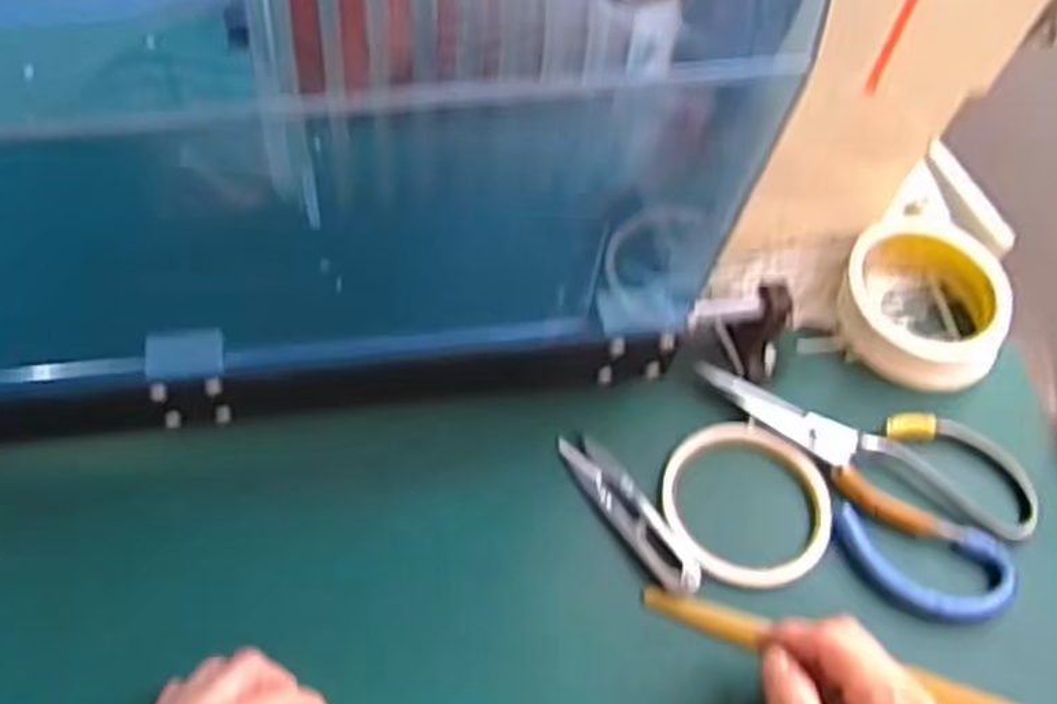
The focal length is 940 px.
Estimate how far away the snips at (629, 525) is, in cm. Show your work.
Endpoints: (563, 436), (692, 594)
True span ≈ 10.8 cm
Span in pixels = √((692 - 563)² + (594 - 436)²) = 204 px
Distance = focal length × true span / span in pixels = 940 × 10.8 / 204 = 49.8 cm
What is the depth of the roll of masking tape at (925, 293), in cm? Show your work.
Endpoints: (924, 217), (924, 392)
True span ≈ 10.4 cm
Span in pixels = 392 - 217 = 175 px
Distance = focal length × true span / span in pixels = 940 × 10.4 / 175 = 55.9 cm
